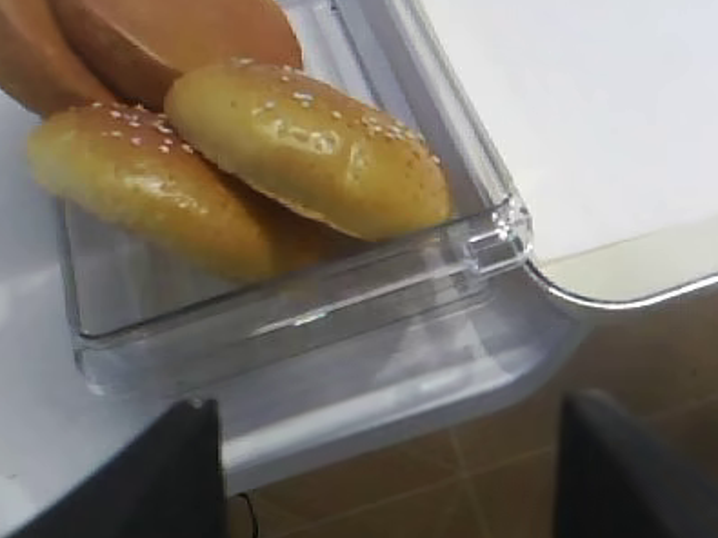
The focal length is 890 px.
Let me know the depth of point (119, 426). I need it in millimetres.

293

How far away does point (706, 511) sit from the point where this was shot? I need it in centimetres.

8.5

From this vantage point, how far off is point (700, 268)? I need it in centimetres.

29.1

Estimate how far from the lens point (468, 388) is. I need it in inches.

11.3

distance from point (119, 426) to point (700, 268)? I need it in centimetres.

19.8

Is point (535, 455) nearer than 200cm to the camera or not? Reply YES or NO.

YES

